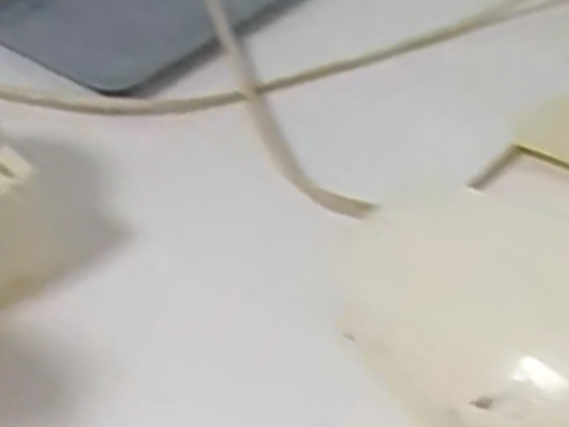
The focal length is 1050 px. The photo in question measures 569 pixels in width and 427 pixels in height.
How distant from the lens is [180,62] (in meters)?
0.52

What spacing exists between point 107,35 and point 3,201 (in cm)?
19.3

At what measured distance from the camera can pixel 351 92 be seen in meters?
0.50

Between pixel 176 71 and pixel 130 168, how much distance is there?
0.275 feet

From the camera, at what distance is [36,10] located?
56.7 cm

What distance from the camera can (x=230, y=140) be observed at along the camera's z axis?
1.507 ft

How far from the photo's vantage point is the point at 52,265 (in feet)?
1.36

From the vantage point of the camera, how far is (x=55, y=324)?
385 millimetres

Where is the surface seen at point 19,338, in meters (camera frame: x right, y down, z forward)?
(-0.097, 0.046, 0.380)

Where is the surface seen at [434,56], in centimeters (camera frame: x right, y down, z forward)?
(7.3, -7.6, 52.6)

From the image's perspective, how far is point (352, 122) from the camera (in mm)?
468

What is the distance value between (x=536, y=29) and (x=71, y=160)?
25.0cm

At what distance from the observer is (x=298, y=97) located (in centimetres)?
49.5

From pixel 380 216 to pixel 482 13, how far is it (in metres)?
0.20

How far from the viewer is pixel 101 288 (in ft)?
1.31

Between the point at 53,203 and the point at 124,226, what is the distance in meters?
0.04

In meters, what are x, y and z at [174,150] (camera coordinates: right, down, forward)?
(-0.048, -0.027, 0.456)

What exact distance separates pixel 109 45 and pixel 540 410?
1.031 feet
